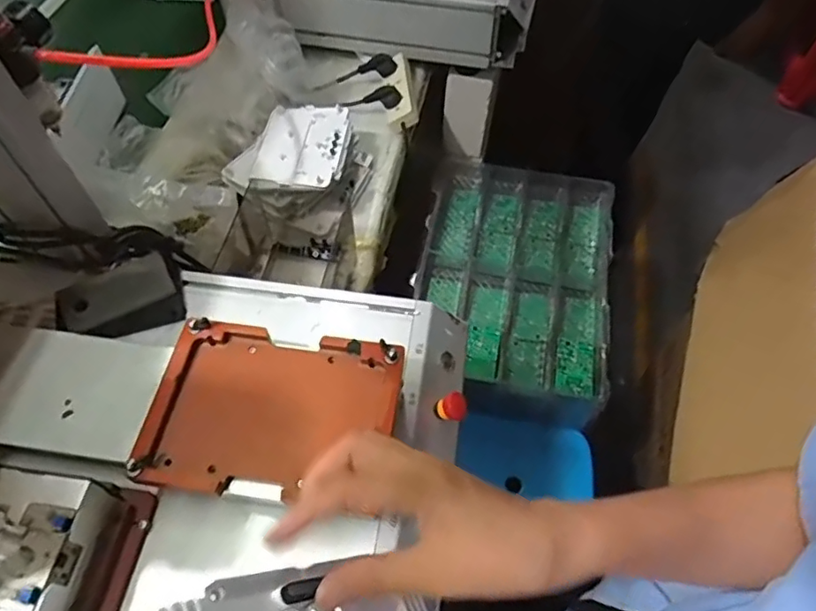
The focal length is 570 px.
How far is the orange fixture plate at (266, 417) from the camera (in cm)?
53.1
